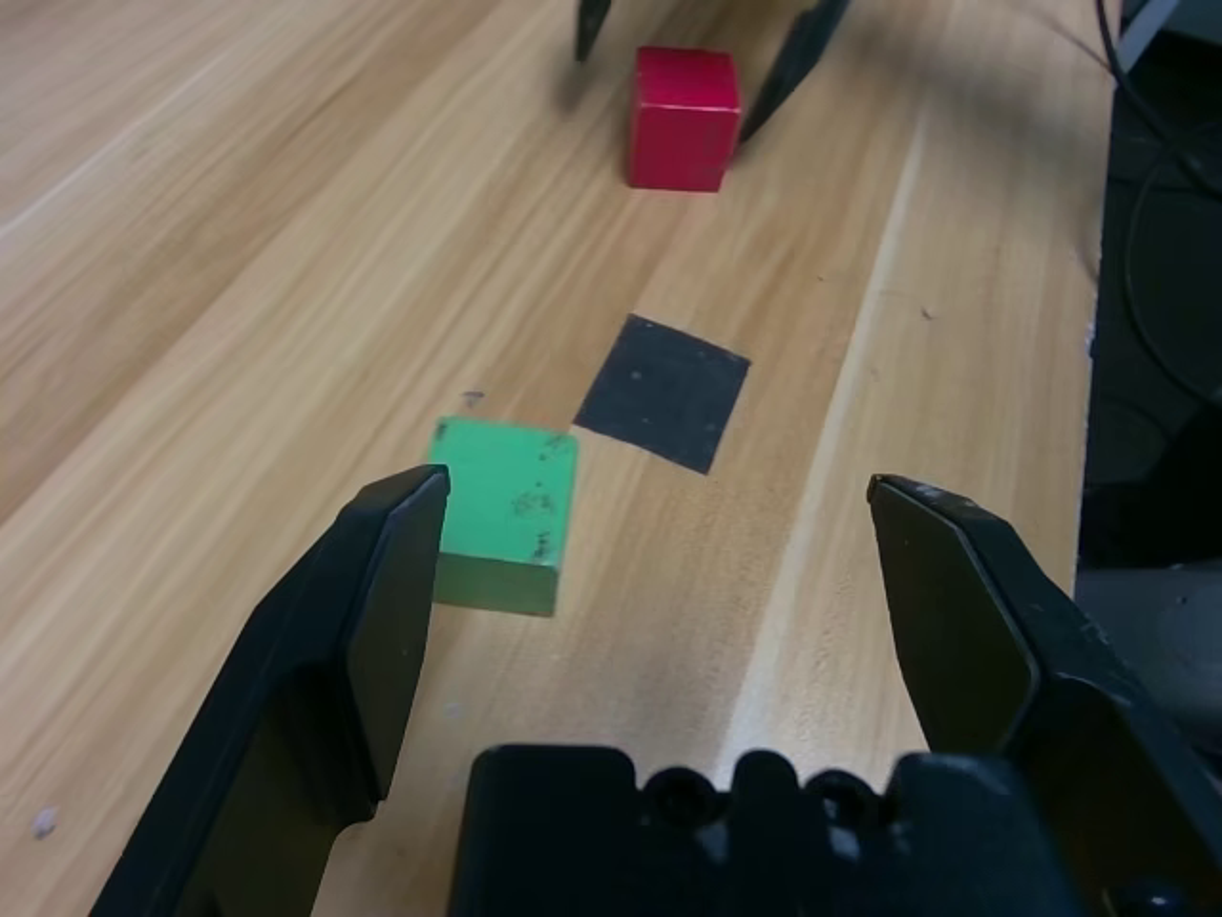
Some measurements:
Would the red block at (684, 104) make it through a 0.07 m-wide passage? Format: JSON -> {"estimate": true}
